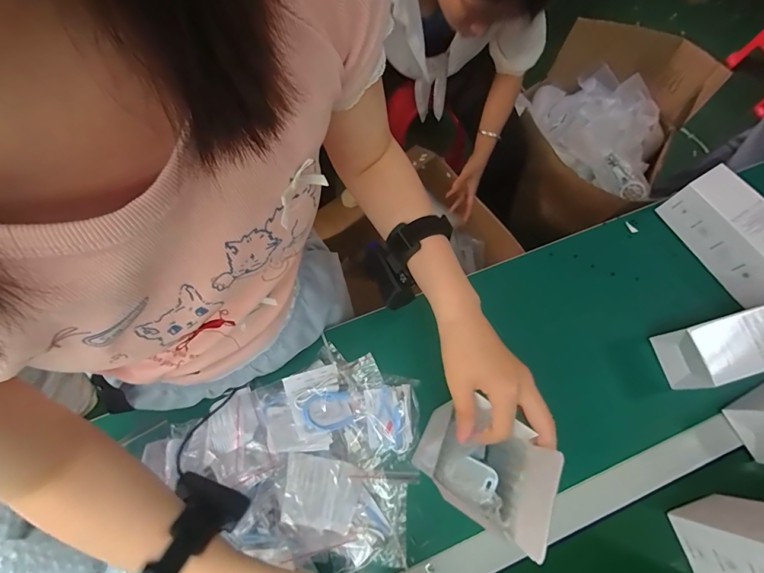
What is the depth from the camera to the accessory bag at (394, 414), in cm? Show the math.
Edge pixels: (396, 382), (396, 454)
Real size across the line of sight ≈ 9.1 cm
Size in the image = 454 - 382 = 72 px
Focal length ≈ 380 px
Distance from the camera = focal length · real size / size in the image = 380 · 9.1 / 72 = 48.0 cm
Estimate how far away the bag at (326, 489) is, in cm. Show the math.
Edge pixels: (285, 486), (359, 500)
Real size across the line of sight ≈ 8.6 cm
Size in the image = √((359 - 285)² + (500 - 486)²) = 75 px
Distance from the camera = focal length · real size / size in the image = 380 · 8.6 / 75 = 43.6 cm
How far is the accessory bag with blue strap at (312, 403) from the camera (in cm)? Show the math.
Edge pixels: (260, 405), (354, 405)
Real size across the line of sight ≈ 11.6 cm
Size in the image = 354 - 260 = 94 px
Distance from the camera = focal length · real size / size in the image = 380 · 11.6 / 94 = 46.9 cm
